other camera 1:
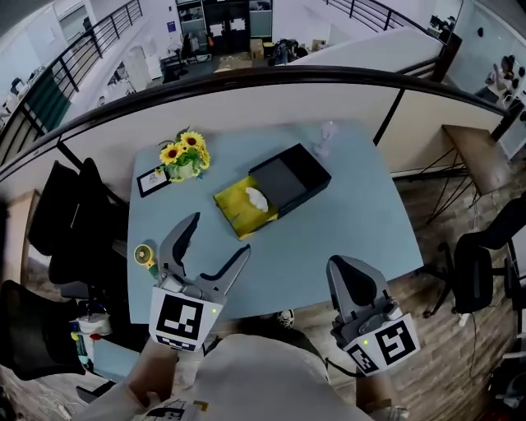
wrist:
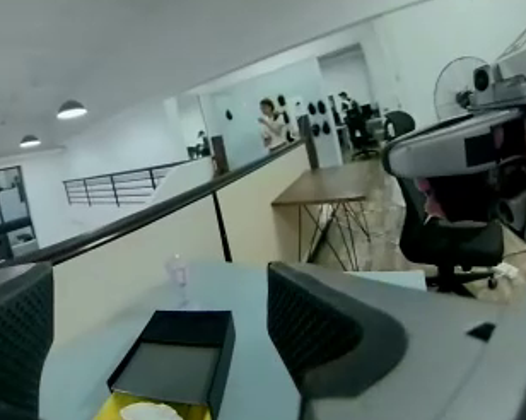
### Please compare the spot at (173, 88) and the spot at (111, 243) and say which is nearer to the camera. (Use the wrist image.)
the spot at (111, 243)

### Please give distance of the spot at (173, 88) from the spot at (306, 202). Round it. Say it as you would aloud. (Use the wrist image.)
three hundred thirteen centimetres

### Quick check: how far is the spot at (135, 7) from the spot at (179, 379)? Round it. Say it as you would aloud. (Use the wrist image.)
four hundred forty-eight centimetres

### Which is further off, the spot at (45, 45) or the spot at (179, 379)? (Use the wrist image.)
the spot at (45, 45)

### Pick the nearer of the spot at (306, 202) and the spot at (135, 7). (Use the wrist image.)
the spot at (306, 202)

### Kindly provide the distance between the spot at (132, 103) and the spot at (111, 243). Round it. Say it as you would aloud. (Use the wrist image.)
four hundred twenty-seven centimetres

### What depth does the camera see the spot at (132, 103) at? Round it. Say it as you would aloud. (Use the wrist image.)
four hundred centimetres

